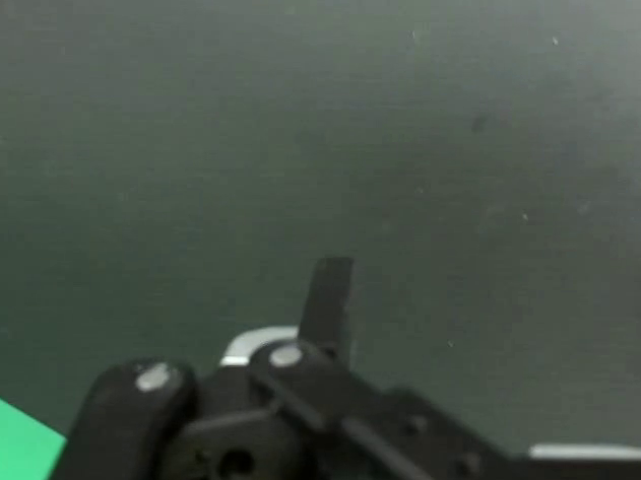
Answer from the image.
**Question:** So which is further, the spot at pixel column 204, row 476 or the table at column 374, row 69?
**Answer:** the table at column 374, row 69

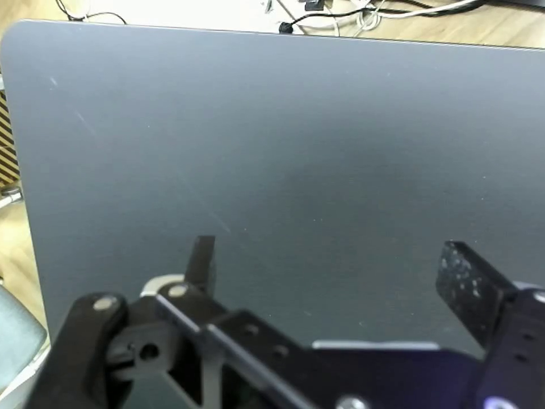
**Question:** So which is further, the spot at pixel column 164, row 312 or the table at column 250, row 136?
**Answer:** the table at column 250, row 136

